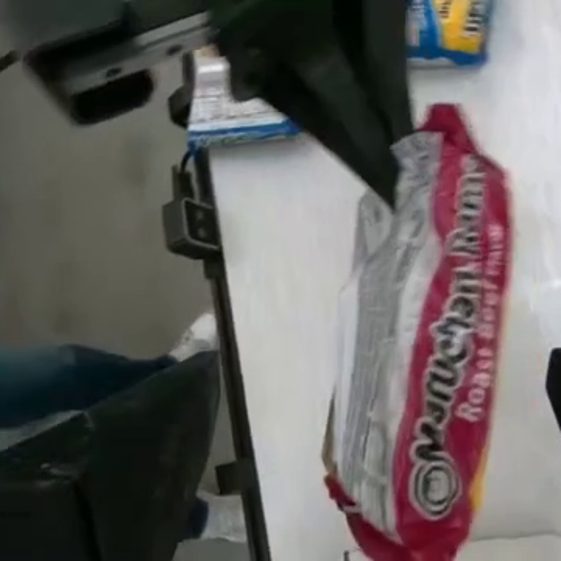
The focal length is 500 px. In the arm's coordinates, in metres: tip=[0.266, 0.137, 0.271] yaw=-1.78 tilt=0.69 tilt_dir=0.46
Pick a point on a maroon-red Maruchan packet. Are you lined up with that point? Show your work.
Maroon-red Maruchan packet: pixel (423, 293)
Spot straight below the gripper: (418, 369)
Offset right in the picture ≈ 0.001 m
Offset up in the picture ≈ 0.021 m
Picture right, in the arm's axes = (cos(yaw), sin(yaw)) = (cos(-1.78), sin(-1.78)) = (-0.208, -0.978)
Picture up, in the arm's axes = (-sin(yaw), cos(yaw)) = (0.978, -0.208)
Move = offset right · picture right + offset up · picture up = 0.001 · (-0.208, -0.978) + 0.021 · (0.978, -0.208) = (0.020, -0.005) m
Goal = tip + move = (0.266, 0.137) + (0.020, -0.005) = (0.286, 0.132) m
Distance to move = √(0.020² + (-0.005)²) = 0.021 m
Lined up (within 0.02 m)? 0.021 ≥ 0.02, so no
